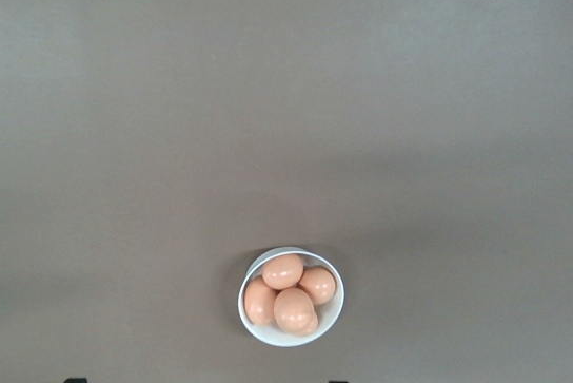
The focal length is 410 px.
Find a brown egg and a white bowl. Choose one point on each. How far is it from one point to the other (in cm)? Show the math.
Brown egg: at (281, 273), depth ~ 42.8 cm
White bowl: at (272, 334), depth ~ 46.7 cm
Difference across the image ~ 7.4 cm
Depth difference = 46.7 - 42.8 = 3.9 cm
Total distance = sqrt(difference across the image**2 + depth difference**2) = sqrt(7.4**2 + 3.9**2) = 8.4 cm
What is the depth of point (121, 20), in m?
0.38
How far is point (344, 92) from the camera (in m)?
0.41
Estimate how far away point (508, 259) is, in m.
0.50
